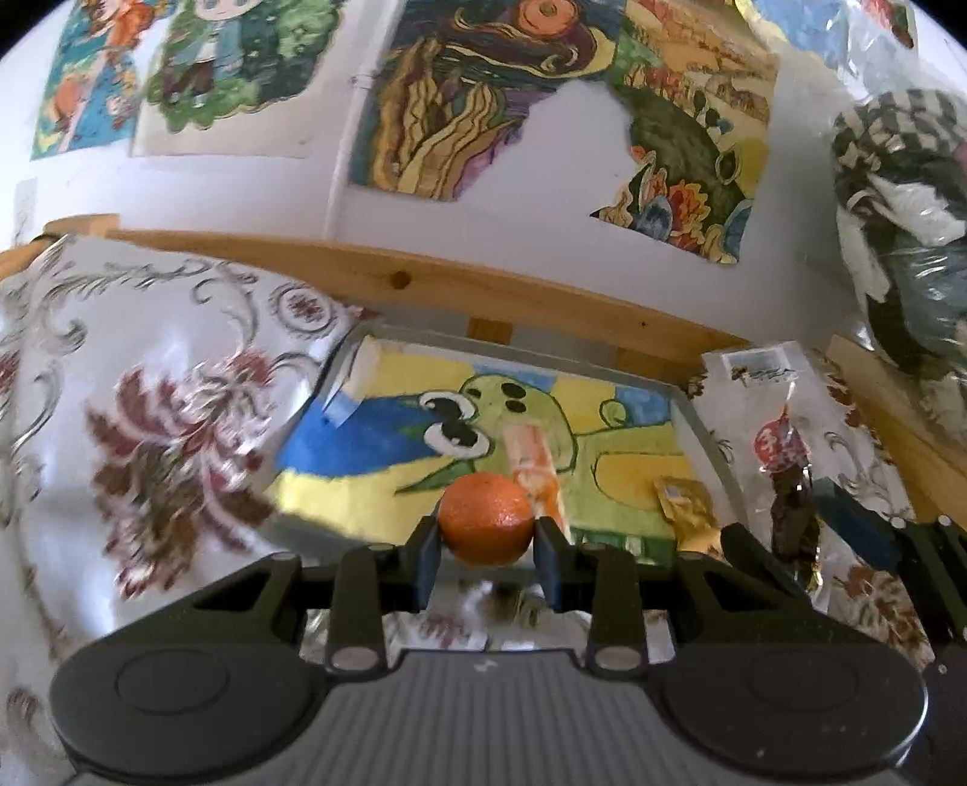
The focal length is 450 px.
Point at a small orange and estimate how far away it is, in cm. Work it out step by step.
Location: (485, 514)
Edges: (437, 519), (533, 519)
Apparent size = 533 − 437 = 96 px
Physical size ≈ 3.0 cm
Depth = focal length × physical size / apparent size = 450 × 3.0 / 96 = 14.1 cm
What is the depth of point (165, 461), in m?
0.231
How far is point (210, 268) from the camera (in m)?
0.308
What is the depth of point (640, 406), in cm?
46.3
